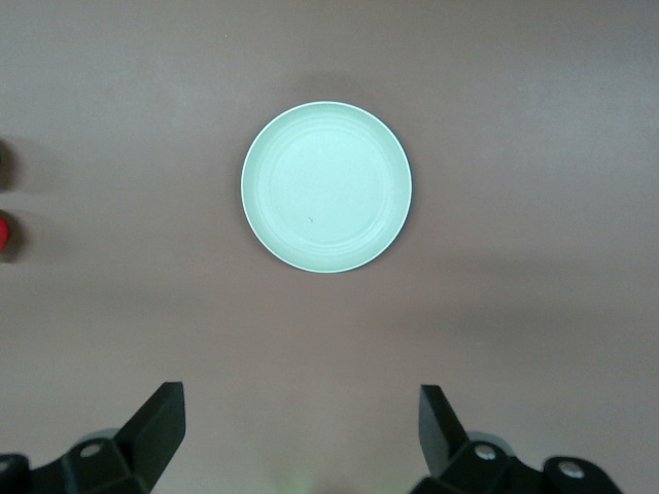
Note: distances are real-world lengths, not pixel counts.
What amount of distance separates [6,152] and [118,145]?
0.161m

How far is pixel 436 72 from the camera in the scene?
51.6cm

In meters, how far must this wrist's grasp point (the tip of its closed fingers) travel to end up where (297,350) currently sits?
0.449

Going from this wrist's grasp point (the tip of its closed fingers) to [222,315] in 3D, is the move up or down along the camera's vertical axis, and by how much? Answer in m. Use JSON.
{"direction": "down", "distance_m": 0.040}

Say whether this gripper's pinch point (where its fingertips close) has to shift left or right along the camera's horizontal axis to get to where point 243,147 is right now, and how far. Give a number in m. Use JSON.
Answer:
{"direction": "left", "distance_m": 0.110}

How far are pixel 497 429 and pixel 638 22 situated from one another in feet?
1.944

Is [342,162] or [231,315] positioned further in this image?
[231,315]

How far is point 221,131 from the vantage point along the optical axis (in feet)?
1.770

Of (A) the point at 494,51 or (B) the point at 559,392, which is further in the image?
(B) the point at 559,392

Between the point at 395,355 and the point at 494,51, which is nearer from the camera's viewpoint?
the point at 494,51

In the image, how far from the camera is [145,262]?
581 millimetres

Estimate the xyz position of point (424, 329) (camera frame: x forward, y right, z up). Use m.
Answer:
(0.587, 0.136, -0.120)

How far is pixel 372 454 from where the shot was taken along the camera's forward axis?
24.92 inches

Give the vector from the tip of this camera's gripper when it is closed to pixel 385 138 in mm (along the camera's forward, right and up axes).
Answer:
(355, 80, 203)

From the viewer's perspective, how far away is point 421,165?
0.541 meters

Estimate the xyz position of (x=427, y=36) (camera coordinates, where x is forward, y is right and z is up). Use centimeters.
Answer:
(50.7, 12.3, 27.2)

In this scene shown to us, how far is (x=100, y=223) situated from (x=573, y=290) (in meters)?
0.688

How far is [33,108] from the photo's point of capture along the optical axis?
0.539 metres

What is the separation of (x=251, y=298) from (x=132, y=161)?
0.838 feet

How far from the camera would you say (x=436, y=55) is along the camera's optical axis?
51.2 cm

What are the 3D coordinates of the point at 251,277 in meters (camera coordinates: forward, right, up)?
(0.581, -0.117, -0.042)

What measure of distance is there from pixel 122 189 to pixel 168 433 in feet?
1.673

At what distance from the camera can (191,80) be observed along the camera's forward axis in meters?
0.527

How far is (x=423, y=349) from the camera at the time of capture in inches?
23.36

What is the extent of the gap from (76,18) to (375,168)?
43.6 cm
